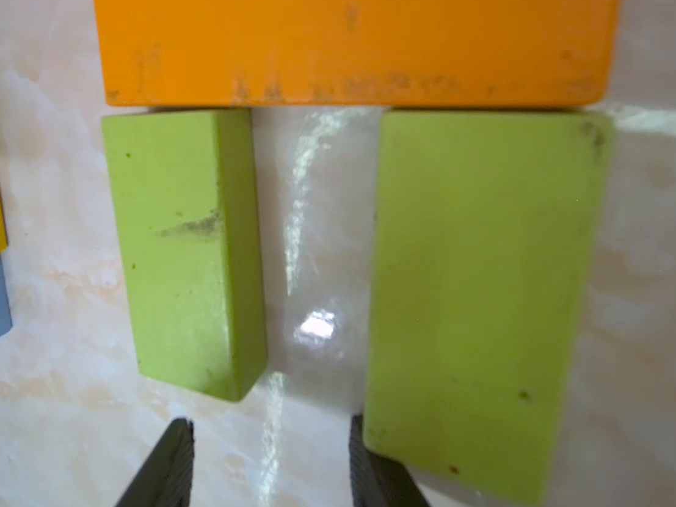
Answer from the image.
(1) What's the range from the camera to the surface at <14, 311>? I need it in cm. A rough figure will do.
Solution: That's 13 centimeters.
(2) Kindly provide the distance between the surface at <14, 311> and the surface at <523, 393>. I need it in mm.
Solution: roughly 157 millimeters
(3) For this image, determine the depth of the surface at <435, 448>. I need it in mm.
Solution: Roughly 81 millimeters from the viewpoint.
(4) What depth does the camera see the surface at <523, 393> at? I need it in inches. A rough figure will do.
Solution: About 3 inches.
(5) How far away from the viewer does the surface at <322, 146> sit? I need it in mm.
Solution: Estimated at 86 millimeters.
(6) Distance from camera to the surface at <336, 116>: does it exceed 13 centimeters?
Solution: no
